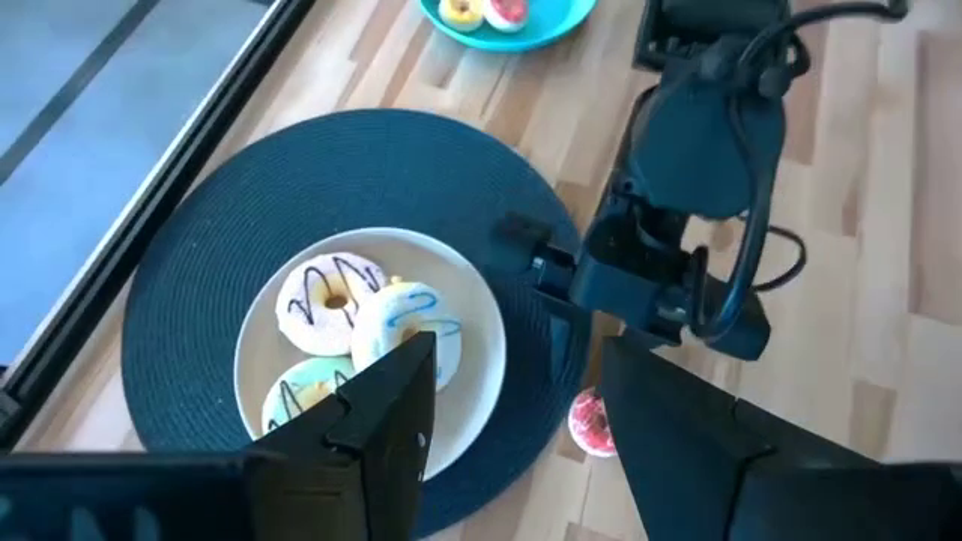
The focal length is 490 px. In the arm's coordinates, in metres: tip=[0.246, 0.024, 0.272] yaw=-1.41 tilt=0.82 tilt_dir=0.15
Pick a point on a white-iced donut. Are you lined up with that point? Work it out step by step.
White-iced donut: at (406, 310)
Where the gripper would land if lowered vertically: (499, 472)
Gap right in the picture ~ -0.065 m
Gap up in the picture ~ 0.103 m
Picture right, in the arm's axes = (cos(yaw), sin(yaw)) = (cos(-1.41), sin(-1.41)) = (0.160, -0.987)
Picture up, in the arm's axes = (-sin(yaw), cos(yaw)) = (0.987, 0.160)
Move = gap right * picture right + gap up * picture up = -0.065 * (0.160, -0.987) + 0.103 * (0.987, 0.160) = (0.091, 0.081) m
Goal = tip + move = (0.246, 0.024) + (0.091, 0.081) = (0.337, 0.105) m
Length of the move = sqrt(0.091**2 + 0.081**2) = 0.122 m
Lined up (within 0.02 m)? 0.122 >= 0.02, so no
